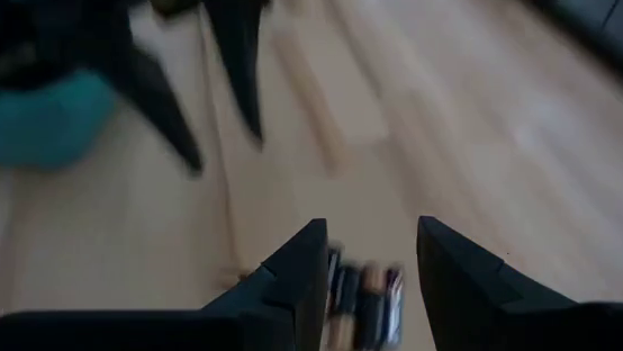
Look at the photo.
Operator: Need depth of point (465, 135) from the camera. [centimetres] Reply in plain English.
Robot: I'd estimate 29.3 centimetres.
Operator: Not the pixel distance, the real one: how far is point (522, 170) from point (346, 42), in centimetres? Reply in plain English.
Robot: 21.0 centimetres
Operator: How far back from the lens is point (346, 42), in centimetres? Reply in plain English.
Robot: It's about 37.4 centimetres away.
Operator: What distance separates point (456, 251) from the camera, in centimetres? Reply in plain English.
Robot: 7.9 centimetres, roughly.
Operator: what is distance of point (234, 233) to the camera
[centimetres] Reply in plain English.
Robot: 23.7 centimetres from the camera.
